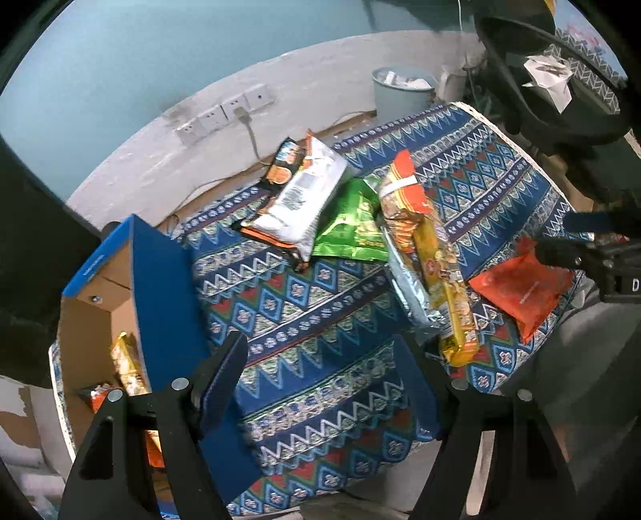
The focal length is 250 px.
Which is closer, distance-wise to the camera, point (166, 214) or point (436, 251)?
point (436, 251)

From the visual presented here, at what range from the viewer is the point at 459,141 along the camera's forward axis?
0.338m

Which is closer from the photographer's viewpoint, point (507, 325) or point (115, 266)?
point (507, 325)

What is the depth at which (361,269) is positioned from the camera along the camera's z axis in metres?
0.291

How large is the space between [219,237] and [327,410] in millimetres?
258

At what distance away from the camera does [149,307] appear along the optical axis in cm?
18.4

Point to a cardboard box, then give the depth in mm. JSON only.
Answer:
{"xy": [160, 289], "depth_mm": 213}

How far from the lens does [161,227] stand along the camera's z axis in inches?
34.30

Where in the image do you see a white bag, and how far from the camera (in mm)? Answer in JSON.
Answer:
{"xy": [304, 196], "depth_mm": 241}

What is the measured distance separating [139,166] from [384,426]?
95.1 cm

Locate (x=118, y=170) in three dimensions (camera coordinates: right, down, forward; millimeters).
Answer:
(-686, -339, 581)

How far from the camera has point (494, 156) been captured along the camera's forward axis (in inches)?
12.50

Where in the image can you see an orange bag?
(100, 395)

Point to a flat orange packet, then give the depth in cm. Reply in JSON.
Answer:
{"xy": [521, 289], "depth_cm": 19.9}

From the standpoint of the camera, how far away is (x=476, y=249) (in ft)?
0.904

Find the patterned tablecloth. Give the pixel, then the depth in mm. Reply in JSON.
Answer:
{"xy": [320, 320], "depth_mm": 268}

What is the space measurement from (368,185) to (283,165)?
0.406 feet

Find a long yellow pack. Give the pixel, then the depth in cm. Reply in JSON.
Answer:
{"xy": [440, 272], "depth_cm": 22.7}

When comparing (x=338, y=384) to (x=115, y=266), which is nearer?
(x=338, y=384)

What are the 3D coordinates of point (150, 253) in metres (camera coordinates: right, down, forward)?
(-0.182, -0.018, 0.221)

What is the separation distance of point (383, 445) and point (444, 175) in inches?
14.64

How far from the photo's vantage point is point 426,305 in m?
0.219

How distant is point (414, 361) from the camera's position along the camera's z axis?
0.279 ft
